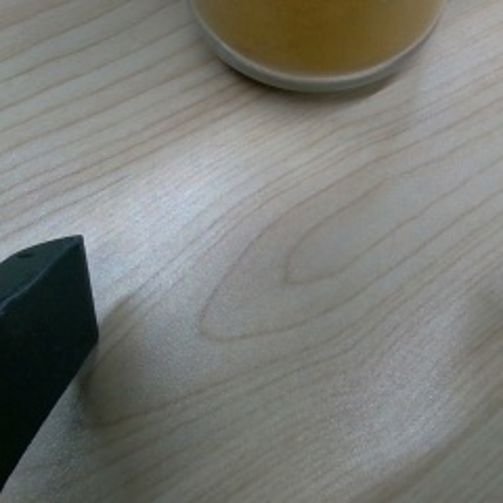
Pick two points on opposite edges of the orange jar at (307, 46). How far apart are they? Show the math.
Physical size ≈ 7.2 cm
Opposite edges: (212, 46), (416, 46)
Size in the image = 416 − 212 = 204 px
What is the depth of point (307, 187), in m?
0.143
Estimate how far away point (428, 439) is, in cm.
11.2
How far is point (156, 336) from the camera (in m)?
0.122
